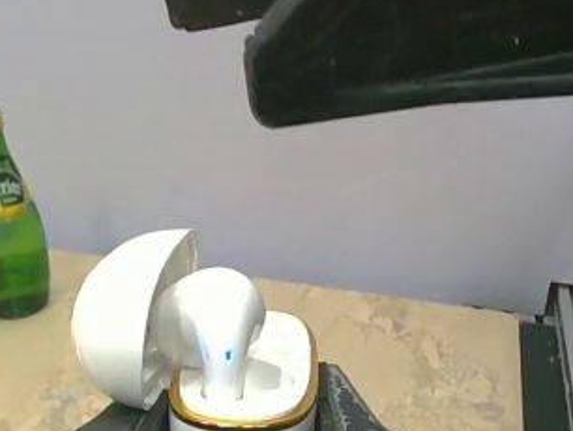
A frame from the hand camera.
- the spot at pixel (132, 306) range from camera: 10.3 cm
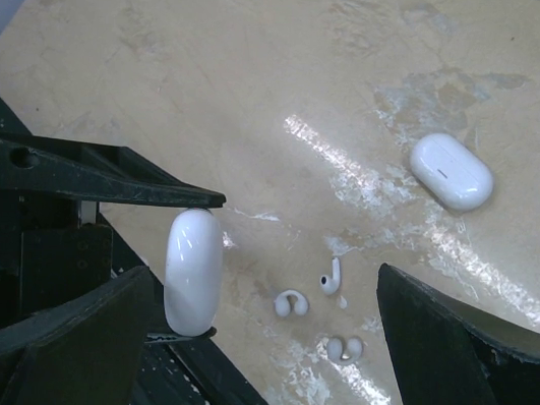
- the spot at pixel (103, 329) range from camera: 10.2 cm
